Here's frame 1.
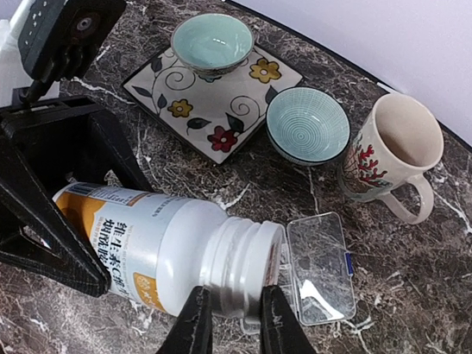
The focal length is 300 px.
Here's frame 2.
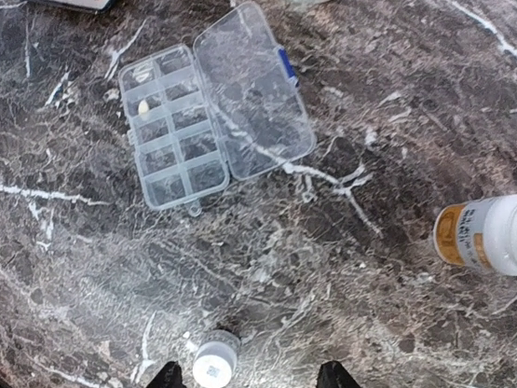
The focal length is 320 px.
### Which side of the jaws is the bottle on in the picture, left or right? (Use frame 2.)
right

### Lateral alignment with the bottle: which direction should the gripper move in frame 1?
left

